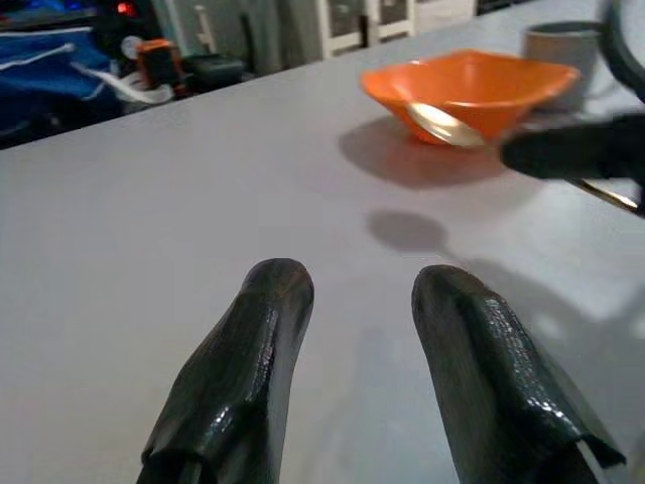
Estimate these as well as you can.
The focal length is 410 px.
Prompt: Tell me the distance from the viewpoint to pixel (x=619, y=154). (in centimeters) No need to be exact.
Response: 17 cm.

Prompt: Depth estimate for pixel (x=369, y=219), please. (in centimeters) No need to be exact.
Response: The camera is 29 cm from pixel (x=369, y=219).

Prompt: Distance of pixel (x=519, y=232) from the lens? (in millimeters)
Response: Close to 261 mm.

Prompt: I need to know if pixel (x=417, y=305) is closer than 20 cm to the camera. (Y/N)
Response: Y

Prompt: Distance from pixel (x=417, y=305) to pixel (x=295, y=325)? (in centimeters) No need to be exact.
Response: That's roughly 4 cm.

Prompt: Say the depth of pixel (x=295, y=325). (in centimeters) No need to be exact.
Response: Roughly 9 cm from the viewpoint.

